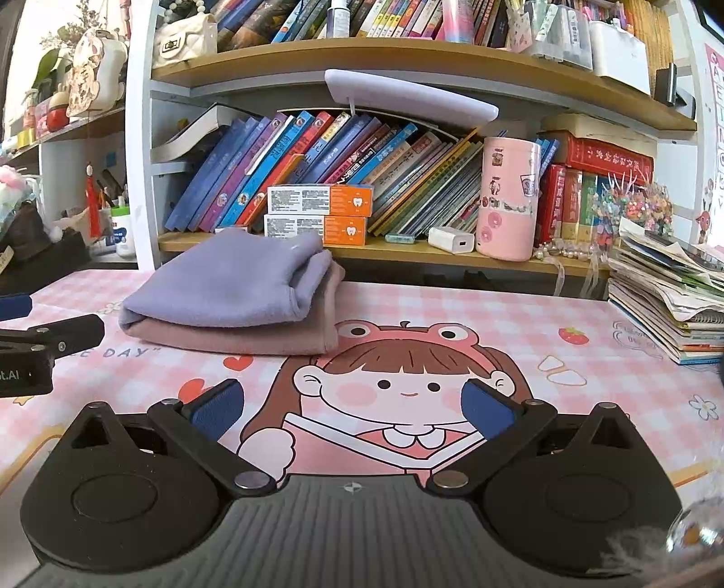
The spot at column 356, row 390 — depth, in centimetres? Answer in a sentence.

The estimated depth of the spot at column 356, row 390 from the camera is 23.6 centimetres.

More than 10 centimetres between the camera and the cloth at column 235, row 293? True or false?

True.

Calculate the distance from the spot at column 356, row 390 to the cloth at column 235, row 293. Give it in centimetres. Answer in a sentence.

Between the spot at column 356, row 390 and the cloth at column 235, row 293, the distance is 12.1 centimetres.

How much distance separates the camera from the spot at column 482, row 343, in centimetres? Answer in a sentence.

The spot at column 482, row 343 appears at a camera distance of 29.7 centimetres.

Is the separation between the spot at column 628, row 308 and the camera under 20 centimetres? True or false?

False.

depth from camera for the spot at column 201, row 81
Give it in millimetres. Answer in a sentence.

The spot at column 201, row 81 sits 445 millimetres from the camera.

